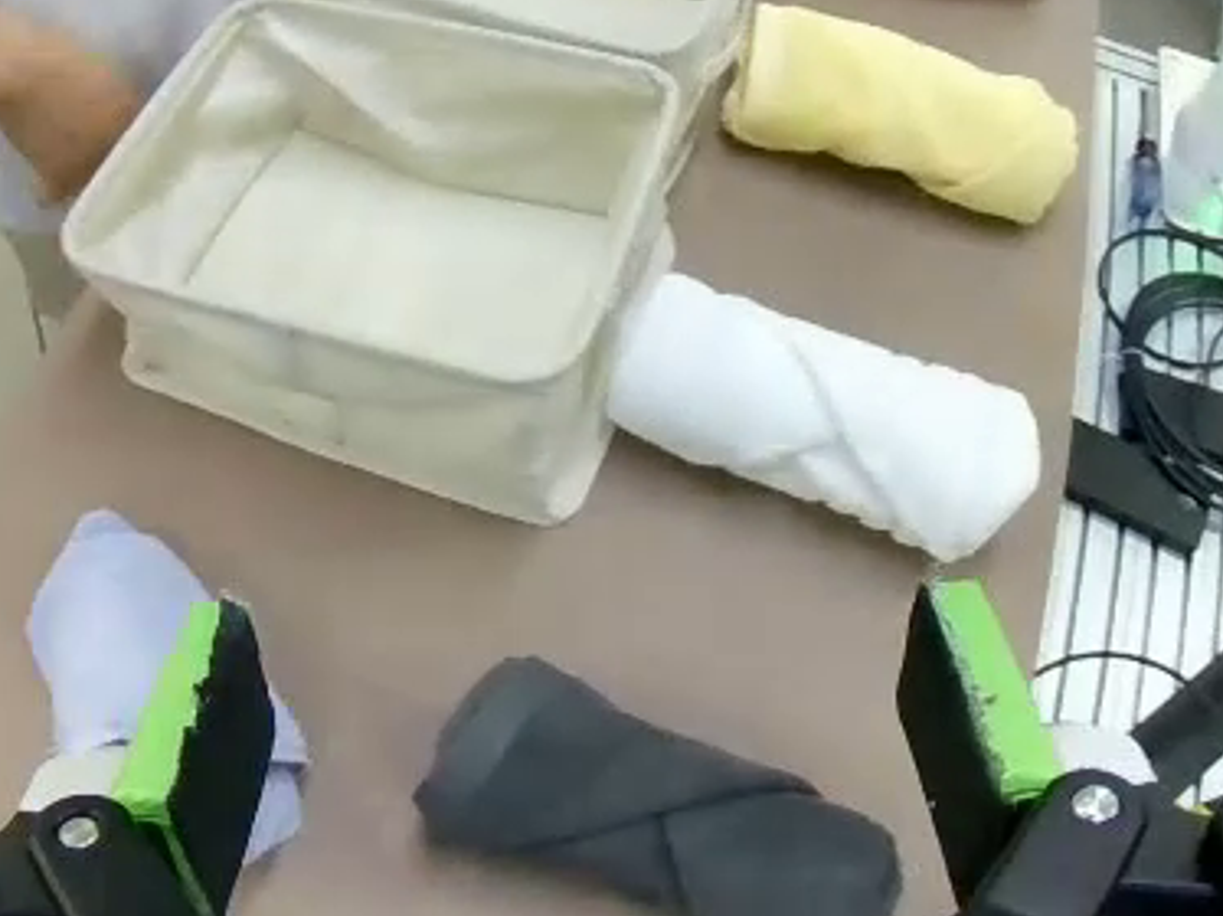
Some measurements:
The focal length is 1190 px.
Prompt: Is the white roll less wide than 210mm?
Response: yes

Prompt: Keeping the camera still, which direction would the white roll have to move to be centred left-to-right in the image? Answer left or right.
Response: left

